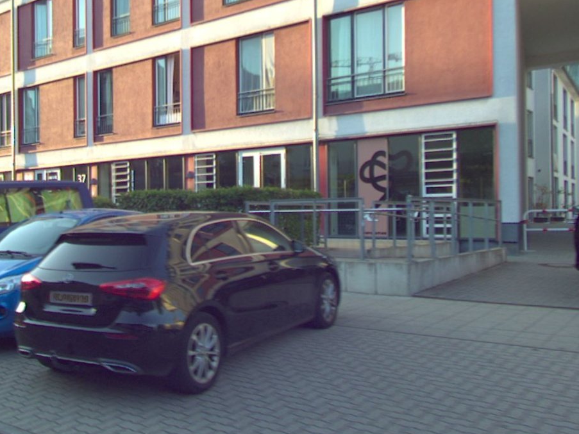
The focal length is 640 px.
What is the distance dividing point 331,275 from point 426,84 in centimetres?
1061

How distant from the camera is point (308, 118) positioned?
742 inches

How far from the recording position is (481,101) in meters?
16.5

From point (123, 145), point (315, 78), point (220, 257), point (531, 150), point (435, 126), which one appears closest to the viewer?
point (220, 257)

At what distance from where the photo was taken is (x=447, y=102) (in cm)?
1690

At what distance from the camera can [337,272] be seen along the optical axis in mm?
7798

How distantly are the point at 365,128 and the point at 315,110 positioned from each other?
1.52 m

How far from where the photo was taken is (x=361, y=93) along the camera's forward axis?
18.2 meters

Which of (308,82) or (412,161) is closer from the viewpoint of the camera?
(412,161)

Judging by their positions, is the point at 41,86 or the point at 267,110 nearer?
the point at 267,110

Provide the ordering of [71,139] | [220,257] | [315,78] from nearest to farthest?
[220,257] → [315,78] → [71,139]

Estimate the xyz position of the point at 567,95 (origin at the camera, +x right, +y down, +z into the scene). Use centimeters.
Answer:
(1732, -761, 4522)

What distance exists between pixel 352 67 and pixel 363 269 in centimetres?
929

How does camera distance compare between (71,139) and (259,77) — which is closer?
(259,77)

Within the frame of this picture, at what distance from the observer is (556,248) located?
1815 cm

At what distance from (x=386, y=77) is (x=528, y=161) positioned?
21.2 meters

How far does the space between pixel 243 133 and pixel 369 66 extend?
4.24 metres

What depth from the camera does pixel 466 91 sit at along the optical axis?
16.7 metres

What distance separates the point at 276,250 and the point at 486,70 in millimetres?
11605

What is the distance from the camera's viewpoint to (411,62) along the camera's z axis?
1737 cm

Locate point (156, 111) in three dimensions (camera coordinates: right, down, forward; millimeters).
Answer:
(-4658, -3598, 22010)

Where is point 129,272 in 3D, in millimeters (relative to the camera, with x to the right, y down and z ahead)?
(-1193, 403, 4669)

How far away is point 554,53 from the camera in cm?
2657
